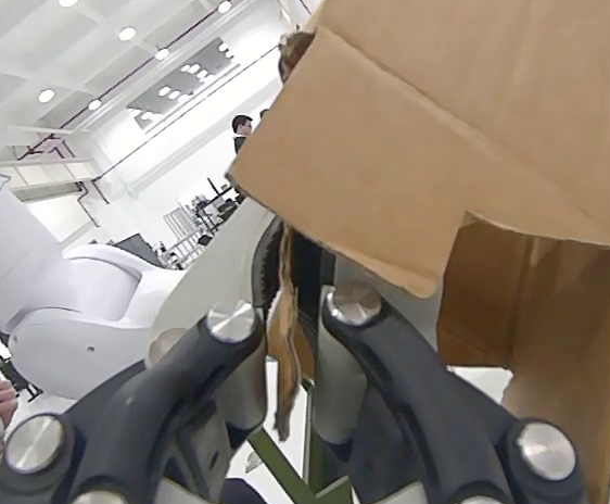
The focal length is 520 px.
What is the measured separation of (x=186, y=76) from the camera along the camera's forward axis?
6.377 m

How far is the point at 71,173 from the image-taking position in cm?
619.4

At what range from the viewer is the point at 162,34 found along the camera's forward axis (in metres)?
6.412

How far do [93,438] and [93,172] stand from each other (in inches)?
266.91

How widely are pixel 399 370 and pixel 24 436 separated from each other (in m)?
0.052

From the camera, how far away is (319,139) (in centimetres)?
8.3

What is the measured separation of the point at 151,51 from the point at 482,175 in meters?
7.122

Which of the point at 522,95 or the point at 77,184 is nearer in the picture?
the point at 522,95

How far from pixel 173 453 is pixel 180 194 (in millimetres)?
6311

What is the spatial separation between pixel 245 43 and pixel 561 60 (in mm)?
6861

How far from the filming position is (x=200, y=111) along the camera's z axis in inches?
246.54

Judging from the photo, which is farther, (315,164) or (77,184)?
(77,184)

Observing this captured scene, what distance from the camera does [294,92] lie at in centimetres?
8.5

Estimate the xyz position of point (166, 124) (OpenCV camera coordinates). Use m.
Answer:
(-1.777, -1.537, 6.253)

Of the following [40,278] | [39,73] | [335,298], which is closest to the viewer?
[335,298]

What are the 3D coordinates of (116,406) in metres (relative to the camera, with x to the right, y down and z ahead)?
(-0.027, 0.021, 0.074)

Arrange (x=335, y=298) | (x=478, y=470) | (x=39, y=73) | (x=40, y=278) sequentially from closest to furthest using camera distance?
(x=478, y=470)
(x=335, y=298)
(x=40, y=278)
(x=39, y=73)

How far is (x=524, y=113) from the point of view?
3.62 inches

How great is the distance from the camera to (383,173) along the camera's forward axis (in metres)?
0.084

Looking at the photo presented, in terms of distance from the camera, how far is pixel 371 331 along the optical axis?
0.082 metres

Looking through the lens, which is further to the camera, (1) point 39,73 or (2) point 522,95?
(1) point 39,73

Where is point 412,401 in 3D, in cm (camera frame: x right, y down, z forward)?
(1.4, 2.0, 7.4)

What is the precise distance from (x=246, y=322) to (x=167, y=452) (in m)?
0.022
